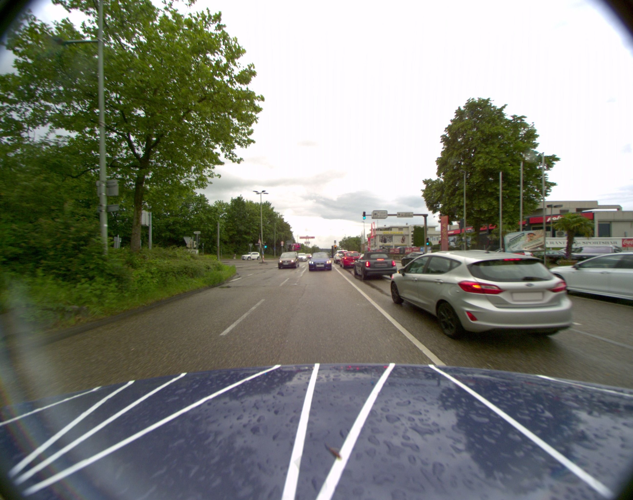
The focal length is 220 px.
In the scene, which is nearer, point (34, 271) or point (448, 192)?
point (34, 271)

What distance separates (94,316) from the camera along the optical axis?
17.2ft

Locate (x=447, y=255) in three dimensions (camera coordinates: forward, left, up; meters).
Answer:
(25.40, -14.87, -0.28)

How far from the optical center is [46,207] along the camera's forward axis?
6962 mm

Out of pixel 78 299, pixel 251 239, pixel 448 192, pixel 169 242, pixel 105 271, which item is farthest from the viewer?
pixel 251 239

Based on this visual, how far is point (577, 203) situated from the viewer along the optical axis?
38.1 metres

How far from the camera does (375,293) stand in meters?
8.41

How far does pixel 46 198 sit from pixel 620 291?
16.9 m

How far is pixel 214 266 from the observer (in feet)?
43.9

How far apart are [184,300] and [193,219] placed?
39547mm

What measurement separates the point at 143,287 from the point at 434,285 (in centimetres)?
813

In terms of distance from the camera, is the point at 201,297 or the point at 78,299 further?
the point at 201,297

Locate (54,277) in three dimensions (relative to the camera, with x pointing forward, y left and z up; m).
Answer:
(5.46, 6.47, -0.63)

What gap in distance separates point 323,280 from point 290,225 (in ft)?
219

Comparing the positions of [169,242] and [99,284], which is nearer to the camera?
[99,284]

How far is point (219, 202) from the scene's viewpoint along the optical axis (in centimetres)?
5353

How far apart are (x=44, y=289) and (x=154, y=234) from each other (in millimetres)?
41377

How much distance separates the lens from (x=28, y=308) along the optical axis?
4428 mm

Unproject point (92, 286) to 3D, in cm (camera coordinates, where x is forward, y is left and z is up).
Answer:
(578, 585, -89)

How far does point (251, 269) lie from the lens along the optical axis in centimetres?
2224

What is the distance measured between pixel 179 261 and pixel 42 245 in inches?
227

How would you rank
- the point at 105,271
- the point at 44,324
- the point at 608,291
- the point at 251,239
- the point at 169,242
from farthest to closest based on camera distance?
1. the point at 251,239
2. the point at 169,242
3. the point at 608,291
4. the point at 105,271
5. the point at 44,324

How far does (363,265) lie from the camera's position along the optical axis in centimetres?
1123
